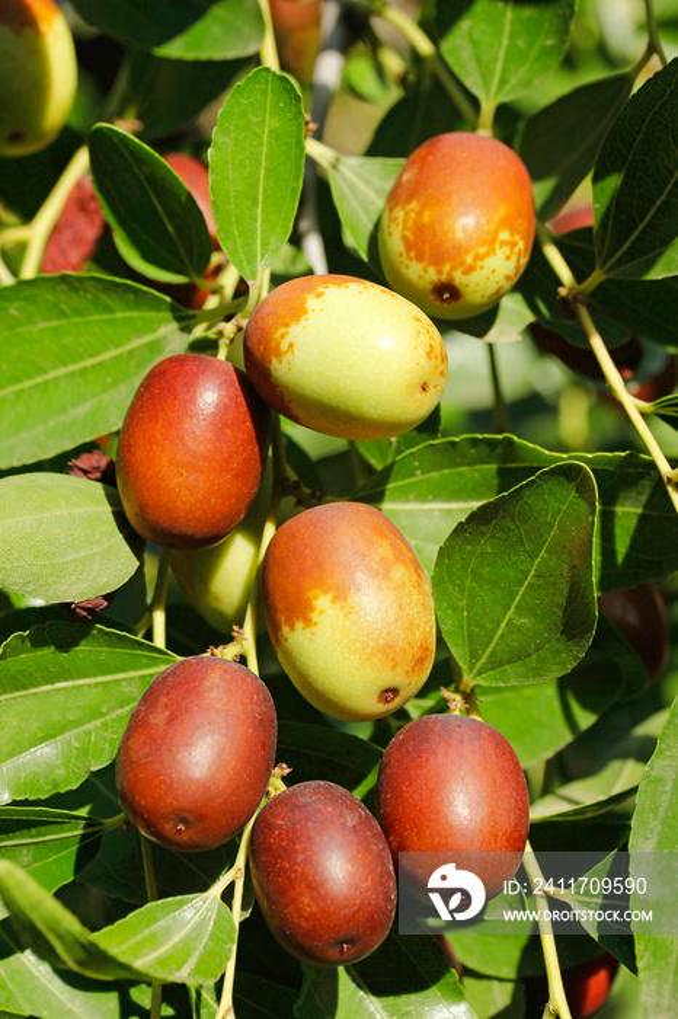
What is the maximum extent of the fruit cluster at pixel (309,619)?
(A) 17 cm
(B) 6 cm
(C) 10 cm
-> C
How far is the fruit cluster at pixel (309,619) from me, looking through this camera?
(A) 15 cm
(B) 23 cm
-> B
Width of the green leaf at pixel (523,580) please.
(A) 3 cm
(B) 6 cm
-> A
For the log: distance between the reddish-brown jujube at pixel (191,451) and the yellow-green jujube at pixel (349,610)?
(A) 3 cm
(B) 1 cm
(C) 2 cm
-> A
